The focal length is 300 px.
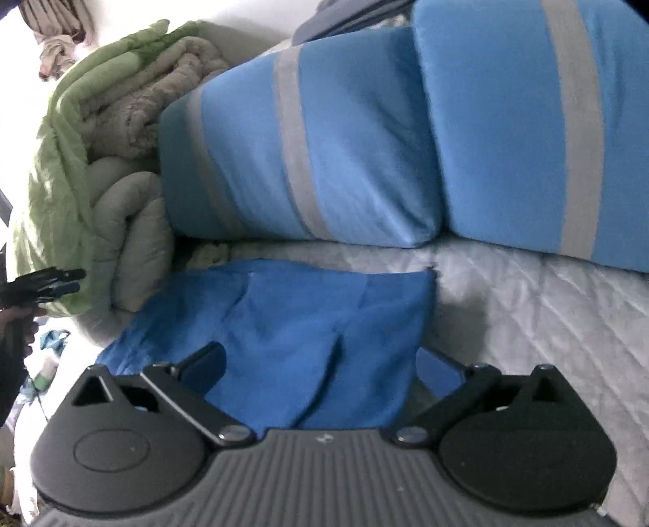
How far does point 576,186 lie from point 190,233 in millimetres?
691

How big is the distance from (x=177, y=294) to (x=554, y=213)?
23.03 inches

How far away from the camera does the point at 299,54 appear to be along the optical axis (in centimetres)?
34.2

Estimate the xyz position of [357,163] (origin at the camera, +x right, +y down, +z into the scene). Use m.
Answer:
(0.042, -0.144, 0.370)

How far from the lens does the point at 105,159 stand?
533 millimetres

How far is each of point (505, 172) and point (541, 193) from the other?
4.8 cm

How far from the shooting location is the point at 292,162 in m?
0.418

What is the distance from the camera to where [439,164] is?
13.52 inches

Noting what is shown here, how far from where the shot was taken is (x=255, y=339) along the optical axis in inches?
14.24

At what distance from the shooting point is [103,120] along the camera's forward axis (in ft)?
1.651

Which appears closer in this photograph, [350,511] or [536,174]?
[350,511]

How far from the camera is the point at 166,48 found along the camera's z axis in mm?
558

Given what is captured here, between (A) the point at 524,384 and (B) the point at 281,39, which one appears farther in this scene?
(B) the point at 281,39

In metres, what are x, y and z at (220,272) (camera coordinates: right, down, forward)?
(-0.175, -0.006, 0.489)

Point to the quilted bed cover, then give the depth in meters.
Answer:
(527, 316), 0.287 meters

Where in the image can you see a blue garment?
(292,316)

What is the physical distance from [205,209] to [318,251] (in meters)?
0.246

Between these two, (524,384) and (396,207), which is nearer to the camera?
(524,384)

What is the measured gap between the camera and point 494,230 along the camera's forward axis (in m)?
0.334
